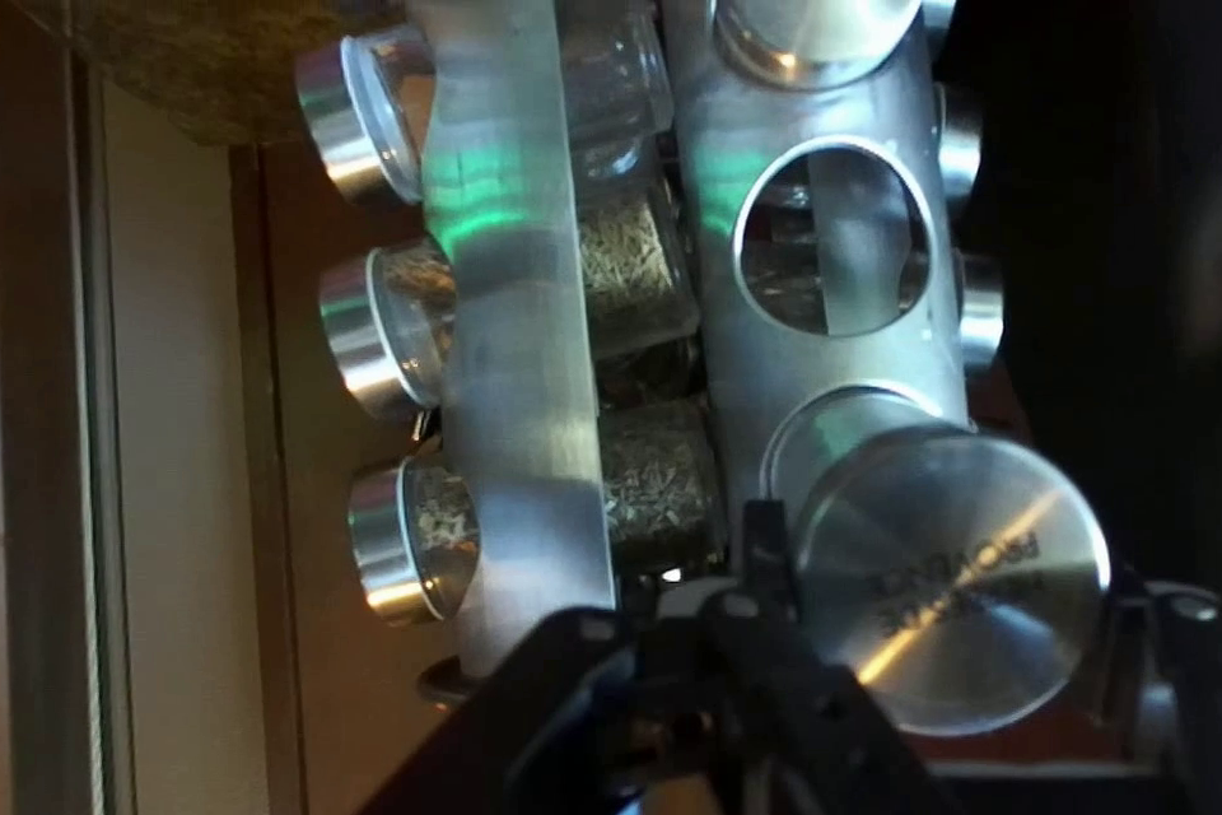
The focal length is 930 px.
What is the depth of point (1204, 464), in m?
0.30
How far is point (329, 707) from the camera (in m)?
0.58
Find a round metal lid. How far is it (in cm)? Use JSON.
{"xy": [950, 543], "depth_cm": 13.6}
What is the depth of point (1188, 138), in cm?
26.5
